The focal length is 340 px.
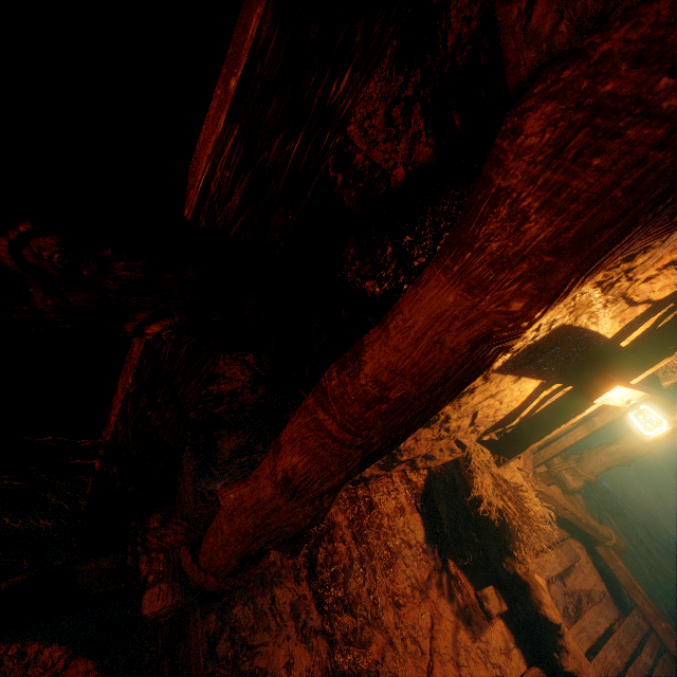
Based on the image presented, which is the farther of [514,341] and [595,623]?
[595,623]

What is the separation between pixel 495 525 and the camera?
13.5 ft

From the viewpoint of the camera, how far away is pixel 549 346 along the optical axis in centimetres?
310

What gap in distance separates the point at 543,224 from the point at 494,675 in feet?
14.9

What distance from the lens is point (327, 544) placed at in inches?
132

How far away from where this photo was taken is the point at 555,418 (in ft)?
13.1

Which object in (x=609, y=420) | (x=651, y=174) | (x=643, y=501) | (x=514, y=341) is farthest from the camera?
(x=643, y=501)

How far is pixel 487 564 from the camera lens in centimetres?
418

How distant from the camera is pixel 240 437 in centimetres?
245

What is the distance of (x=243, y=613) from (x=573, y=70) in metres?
3.55

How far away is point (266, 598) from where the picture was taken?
2809 mm

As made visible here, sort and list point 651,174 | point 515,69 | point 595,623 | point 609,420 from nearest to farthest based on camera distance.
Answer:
point 651,174
point 515,69
point 595,623
point 609,420

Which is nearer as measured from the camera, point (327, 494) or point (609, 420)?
point (327, 494)

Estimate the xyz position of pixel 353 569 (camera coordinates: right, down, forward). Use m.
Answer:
(0.15, 2.28, 3.34)

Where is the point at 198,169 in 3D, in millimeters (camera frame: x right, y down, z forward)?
(-343, -413, 829)

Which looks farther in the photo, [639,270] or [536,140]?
[639,270]

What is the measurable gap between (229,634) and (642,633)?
228 inches

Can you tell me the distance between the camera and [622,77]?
632 millimetres

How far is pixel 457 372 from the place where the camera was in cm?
94

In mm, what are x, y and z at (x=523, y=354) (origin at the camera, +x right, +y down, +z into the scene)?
(1618, 144, 2967)

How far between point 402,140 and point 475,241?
0.69 m

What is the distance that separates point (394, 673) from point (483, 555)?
1.93m

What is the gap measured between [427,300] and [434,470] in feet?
13.7
